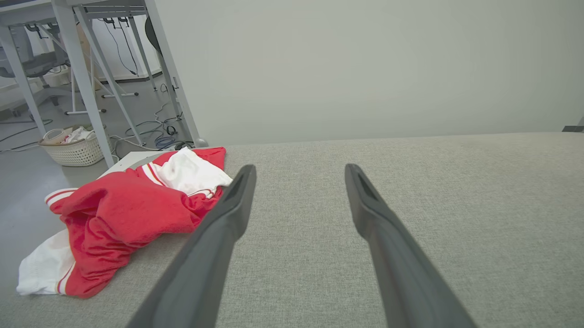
- With point 175,54 as zero, what's the depth of point 136,74?
[a] 47.9 centimetres [b] 326.5 centimetres [c] 172.2 centimetres [d] 90.9 centimetres
- [c] 172.2 centimetres
- closer to camera: point 48,95 or point 184,218?
[a] point 184,218 [b] point 48,95
- [a] point 184,218
- nearer the camera? point 279,207 or point 297,237
[a] point 297,237 [b] point 279,207
- [a] point 297,237
- If you measured straight from point 297,237 to point 96,191 with a ruler, what would you get?
[a] 23.1 centimetres [b] 49.4 centimetres [c] 105.6 centimetres
- [a] 23.1 centimetres
- What distance is point 96,191 from the camera at?
[a] 23.7 centimetres [b] 12.9 centimetres
- [a] 23.7 centimetres
